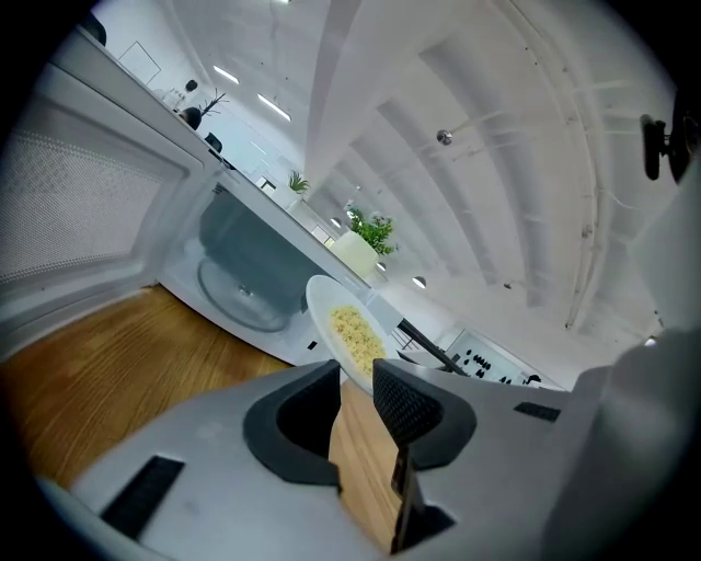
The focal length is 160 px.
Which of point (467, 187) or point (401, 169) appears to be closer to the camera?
point (467, 187)

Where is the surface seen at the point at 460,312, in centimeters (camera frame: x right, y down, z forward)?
(387.0, 114.8, 536.8)

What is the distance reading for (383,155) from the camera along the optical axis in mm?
3105

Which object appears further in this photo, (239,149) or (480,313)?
(480,313)

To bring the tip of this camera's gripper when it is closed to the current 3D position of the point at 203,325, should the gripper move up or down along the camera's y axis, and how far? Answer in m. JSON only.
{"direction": "down", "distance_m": 0.029}

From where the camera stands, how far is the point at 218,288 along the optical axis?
288 mm

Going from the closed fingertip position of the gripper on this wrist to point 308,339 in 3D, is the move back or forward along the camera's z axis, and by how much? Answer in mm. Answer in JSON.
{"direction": "forward", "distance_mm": 197}

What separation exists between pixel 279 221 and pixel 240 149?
504.7cm

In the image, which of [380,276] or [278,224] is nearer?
[278,224]

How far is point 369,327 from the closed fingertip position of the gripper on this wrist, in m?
0.074

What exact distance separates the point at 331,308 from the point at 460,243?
4.778 m

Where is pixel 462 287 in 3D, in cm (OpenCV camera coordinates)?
(366.4, 21.6, 500.5)

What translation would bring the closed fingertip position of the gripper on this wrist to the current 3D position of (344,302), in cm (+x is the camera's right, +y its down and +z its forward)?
(-1.8, -2.9, 7.1)

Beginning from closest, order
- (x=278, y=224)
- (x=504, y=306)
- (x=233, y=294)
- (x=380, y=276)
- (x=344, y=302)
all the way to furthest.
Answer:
(x=344, y=302) < (x=278, y=224) < (x=233, y=294) < (x=504, y=306) < (x=380, y=276)

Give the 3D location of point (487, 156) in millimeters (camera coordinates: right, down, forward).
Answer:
(1978, -1848, 1692)

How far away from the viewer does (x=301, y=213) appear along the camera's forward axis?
5.664 metres

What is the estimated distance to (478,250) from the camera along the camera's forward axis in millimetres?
3569

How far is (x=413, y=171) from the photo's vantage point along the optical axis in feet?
9.966

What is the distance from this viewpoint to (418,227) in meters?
4.516

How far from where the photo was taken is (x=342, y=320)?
157 mm

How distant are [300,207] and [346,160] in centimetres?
251.3

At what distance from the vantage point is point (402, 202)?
409.6 centimetres

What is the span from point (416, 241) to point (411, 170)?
2470 millimetres

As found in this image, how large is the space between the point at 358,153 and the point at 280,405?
4.701 metres

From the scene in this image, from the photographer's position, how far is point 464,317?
5291mm

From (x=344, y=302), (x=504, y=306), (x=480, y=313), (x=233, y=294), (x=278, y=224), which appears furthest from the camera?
(x=480, y=313)

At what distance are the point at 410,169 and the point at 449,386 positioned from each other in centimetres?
400.7
